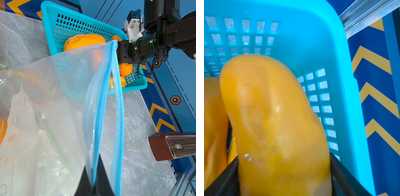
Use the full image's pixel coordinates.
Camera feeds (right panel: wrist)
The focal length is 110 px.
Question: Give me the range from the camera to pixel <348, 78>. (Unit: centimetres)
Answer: 9.5 cm.

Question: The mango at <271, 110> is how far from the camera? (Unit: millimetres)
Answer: 58 mm.

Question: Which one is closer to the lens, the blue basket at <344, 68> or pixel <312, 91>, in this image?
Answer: The blue basket at <344, 68>.

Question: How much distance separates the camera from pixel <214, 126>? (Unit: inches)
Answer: 3.3 in.

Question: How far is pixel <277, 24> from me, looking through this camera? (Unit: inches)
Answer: 3.4 in.

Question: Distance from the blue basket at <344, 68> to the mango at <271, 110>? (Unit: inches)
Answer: 2.7 in.

